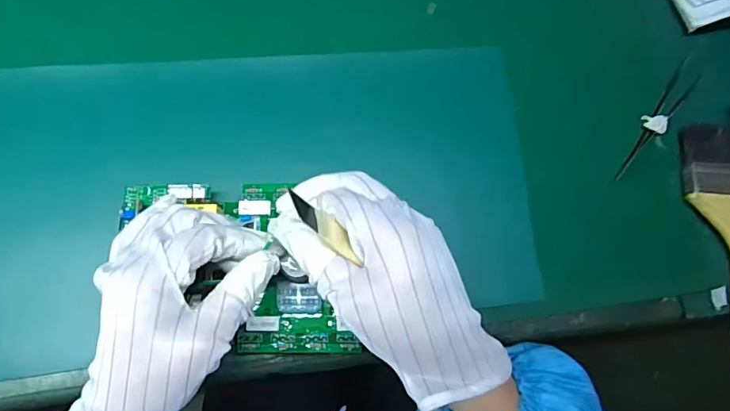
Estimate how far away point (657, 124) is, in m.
0.42
